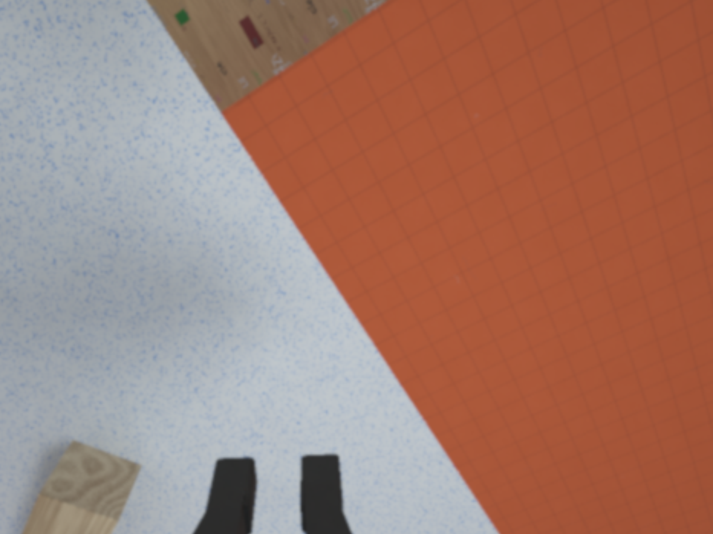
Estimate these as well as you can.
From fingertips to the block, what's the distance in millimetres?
226
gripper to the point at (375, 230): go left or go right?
right
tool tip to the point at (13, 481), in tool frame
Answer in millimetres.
194 left, 160 down, 149 forward
